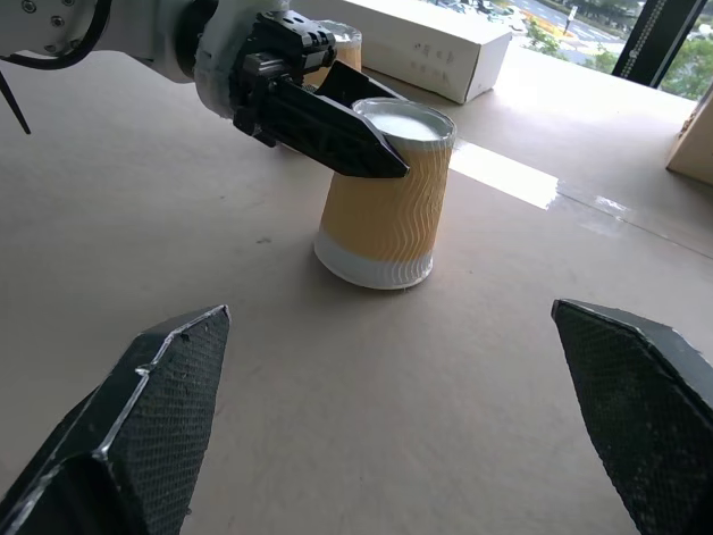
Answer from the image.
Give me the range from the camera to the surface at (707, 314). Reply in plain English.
The z-distance from the camera to the surface at (707, 314) is 10.2 inches.
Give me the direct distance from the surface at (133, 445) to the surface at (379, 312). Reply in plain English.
The estimated distance from the surface at (379, 312) to the surface at (133, 445) is 7.1 inches.
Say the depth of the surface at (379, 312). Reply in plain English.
The camera sees the surface at (379, 312) at a depth of 9.2 inches.
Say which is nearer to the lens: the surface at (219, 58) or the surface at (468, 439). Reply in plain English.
Measured from the camera, the closer of the surface at (219, 58) and the surface at (468, 439) is the surface at (468, 439).
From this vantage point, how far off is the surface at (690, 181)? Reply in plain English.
Along the camera's viewing axis, the surface at (690, 181) is 15.6 inches out.
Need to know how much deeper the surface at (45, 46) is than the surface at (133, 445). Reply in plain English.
Along the optical axis, the surface at (45, 46) is offset behind the surface at (133, 445) by 6.4 inches.
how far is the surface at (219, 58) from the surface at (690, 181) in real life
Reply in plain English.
As the crow flies, the surface at (690, 181) to the surface at (219, 58) is 16.0 inches.
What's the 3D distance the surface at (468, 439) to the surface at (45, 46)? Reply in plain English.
The distance separating the surface at (468, 439) and the surface at (45, 46) is roughly 10.9 inches.
